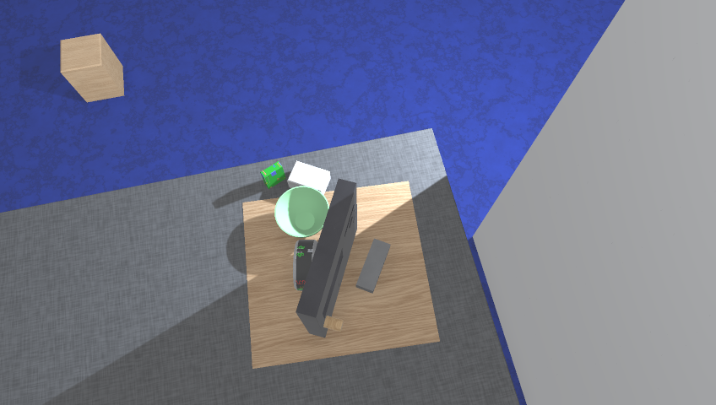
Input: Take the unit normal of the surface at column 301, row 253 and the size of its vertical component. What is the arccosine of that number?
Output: 11 deg.
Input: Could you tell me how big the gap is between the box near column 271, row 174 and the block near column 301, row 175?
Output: 1.3cm.
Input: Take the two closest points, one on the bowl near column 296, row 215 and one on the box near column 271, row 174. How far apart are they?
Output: 4.5cm.
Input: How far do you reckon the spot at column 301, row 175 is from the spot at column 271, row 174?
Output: 5.5cm.
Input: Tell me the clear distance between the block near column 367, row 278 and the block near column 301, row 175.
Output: 12.5cm.
